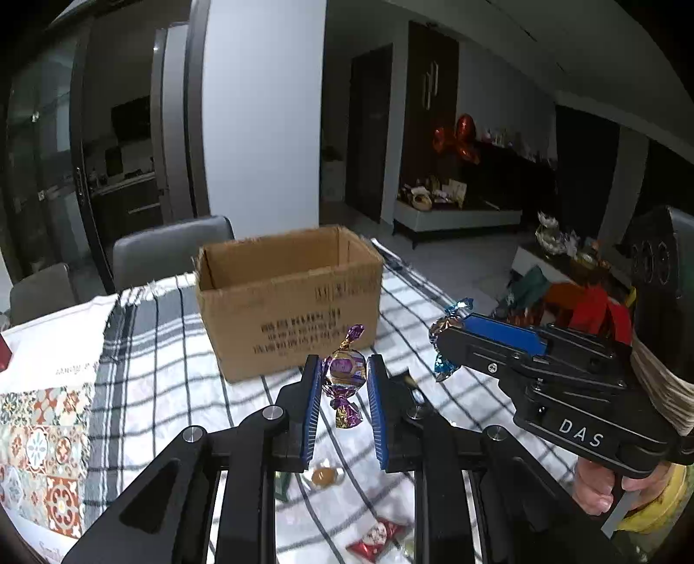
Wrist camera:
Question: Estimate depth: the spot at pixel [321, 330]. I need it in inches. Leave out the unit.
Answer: 13.7

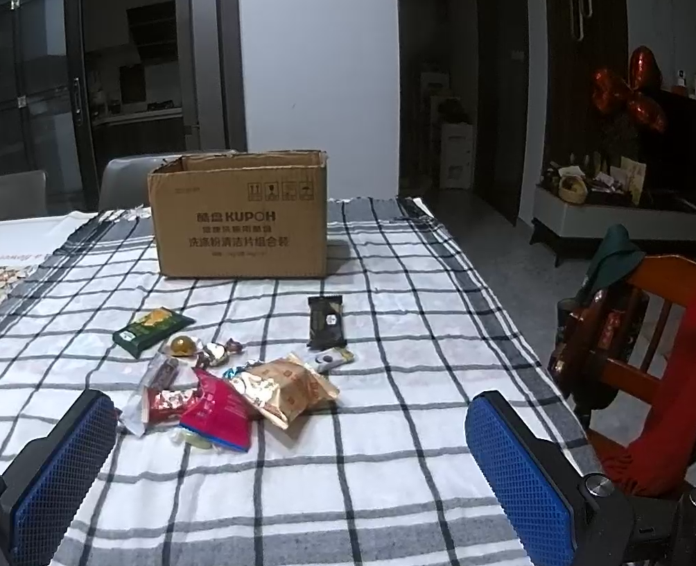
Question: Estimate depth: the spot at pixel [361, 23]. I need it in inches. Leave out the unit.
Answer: 54.1

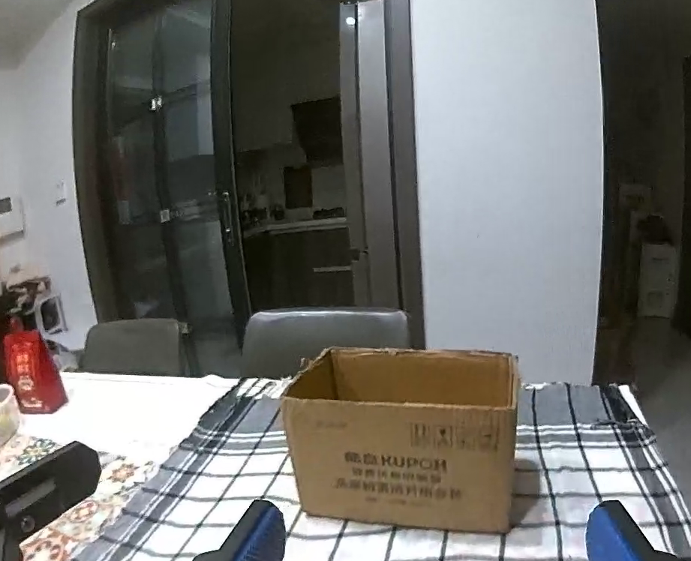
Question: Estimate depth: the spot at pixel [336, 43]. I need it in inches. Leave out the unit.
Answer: 136.2

